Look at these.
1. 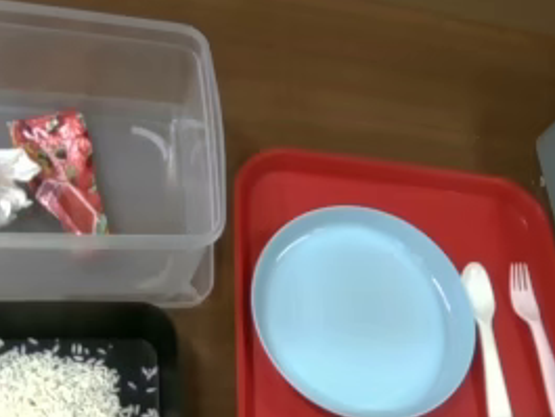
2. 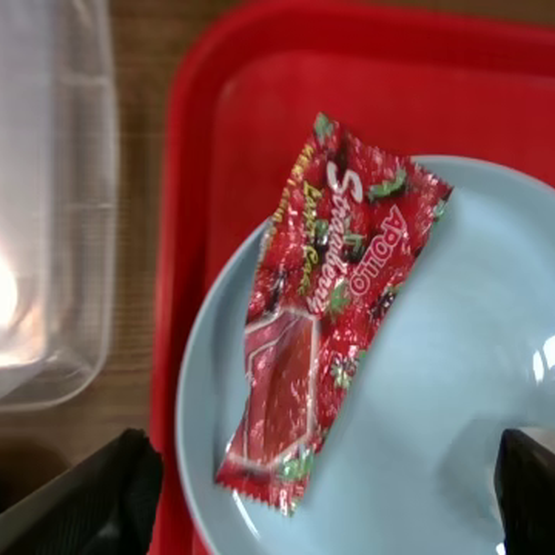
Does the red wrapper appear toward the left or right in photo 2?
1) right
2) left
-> 1) right
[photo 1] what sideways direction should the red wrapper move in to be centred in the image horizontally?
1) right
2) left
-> 1) right
